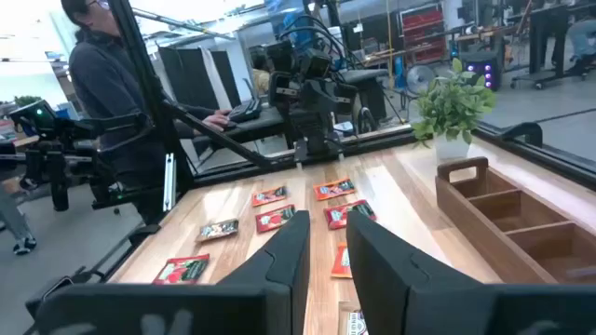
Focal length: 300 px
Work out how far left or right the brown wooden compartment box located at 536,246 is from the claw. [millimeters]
223 millimeters to the right, approximately.
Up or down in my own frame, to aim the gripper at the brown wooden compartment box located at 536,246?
Go down.
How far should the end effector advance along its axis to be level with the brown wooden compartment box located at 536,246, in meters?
Approximately 0.155 meters.
